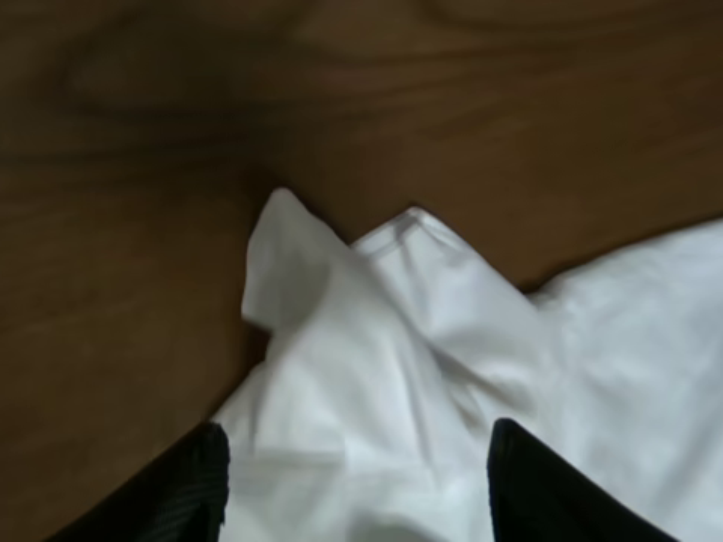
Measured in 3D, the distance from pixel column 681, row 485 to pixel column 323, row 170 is 25.3cm.
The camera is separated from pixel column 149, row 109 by 23.9cm.
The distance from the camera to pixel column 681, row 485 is 26.3cm.
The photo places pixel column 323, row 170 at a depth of 25.0cm.
